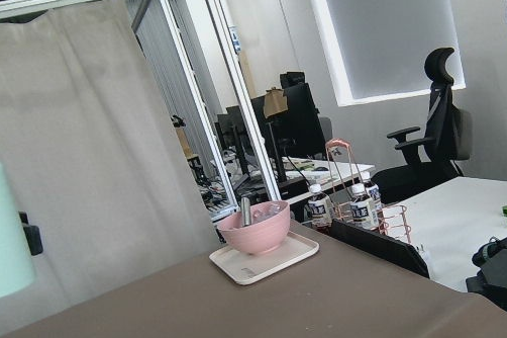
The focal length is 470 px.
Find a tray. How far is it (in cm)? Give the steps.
Position in the image: (246, 268)
Endpoints: (221, 269), (319, 247)
Apparent size = √((319 − 221)² + (269 − 247)²) = 100 px
Physical size ≈ 26.1 cm
Depth = focal length × physical size / apparent size = 470 × 26.1 / 100 = 122.7 cm
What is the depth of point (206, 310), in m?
0.986
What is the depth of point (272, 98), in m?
2.260
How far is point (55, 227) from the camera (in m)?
1.704
